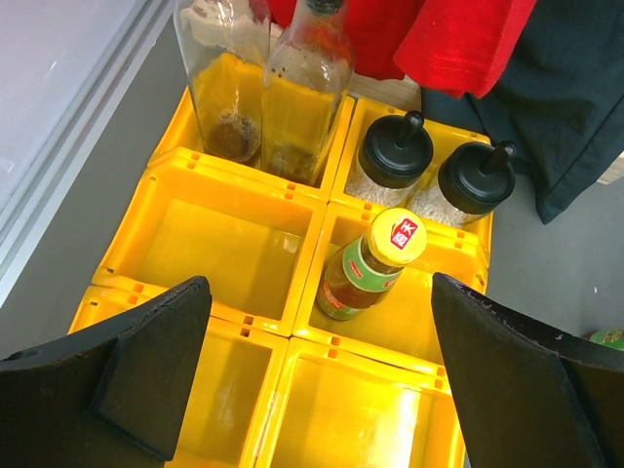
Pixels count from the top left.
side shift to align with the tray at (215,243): 4.1 inches to the left.
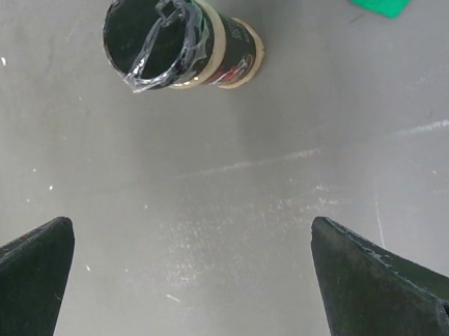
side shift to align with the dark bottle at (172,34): 0.3 inches to the left.
